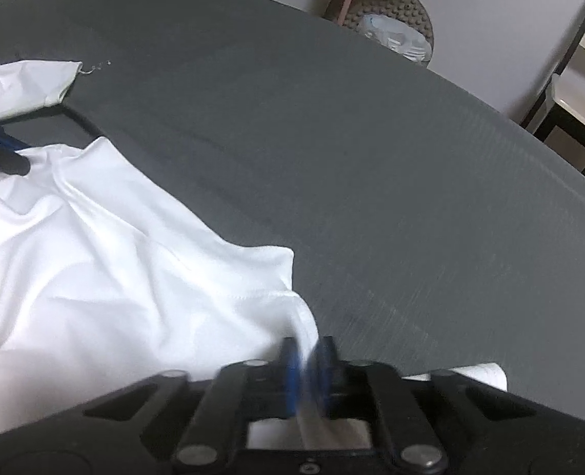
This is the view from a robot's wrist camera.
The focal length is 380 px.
Q1. I want to know how far the shirt at <72, 250> is from the camera.
[a] 12.0 in [b] 2.2 in [c] 6.8 in [d] 3.8 in
A1. [c] 6.8 in

Q2. How far into the scene is point <285, 191>, counting from the camera?
[a] 10.7 in [b] 5.9 in
A2. [a] 10.7 in

Q3. Which of point <79, 247> and point <526, 425> is at the front, depth-wise?
[a] point <79, 247> [b] point <526, 425>
A3. [b] point <526, 425>

